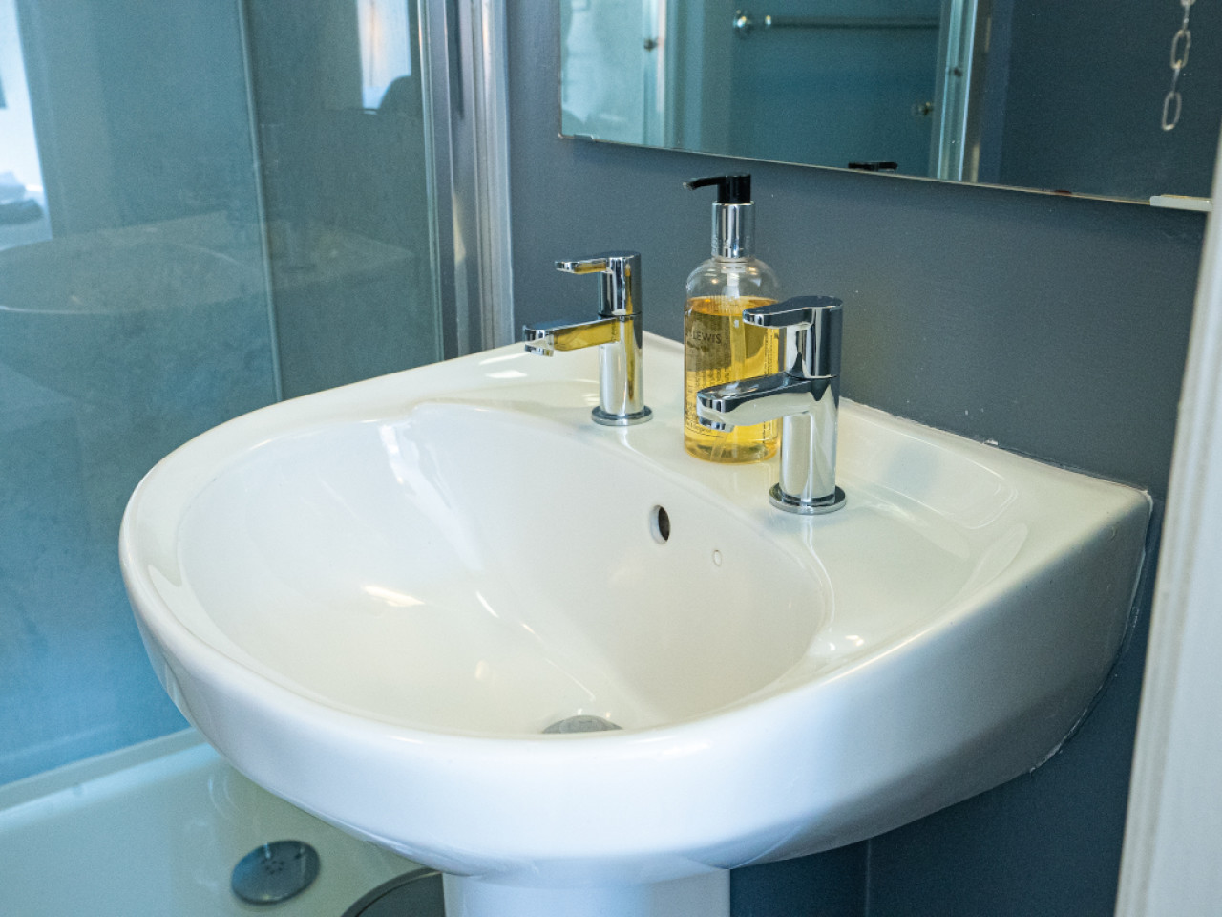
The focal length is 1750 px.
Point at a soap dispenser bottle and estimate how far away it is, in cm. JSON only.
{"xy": [727, 327], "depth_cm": 117.3}
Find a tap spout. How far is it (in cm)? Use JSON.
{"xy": [758, 398], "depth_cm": 107.2}
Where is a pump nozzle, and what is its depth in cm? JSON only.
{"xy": [729, 214], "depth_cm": 116.5}
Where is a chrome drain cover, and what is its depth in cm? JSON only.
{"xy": [275, 872], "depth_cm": 182.9}
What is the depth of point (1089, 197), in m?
1.048
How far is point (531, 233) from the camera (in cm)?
159.0
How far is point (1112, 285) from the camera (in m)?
1.056
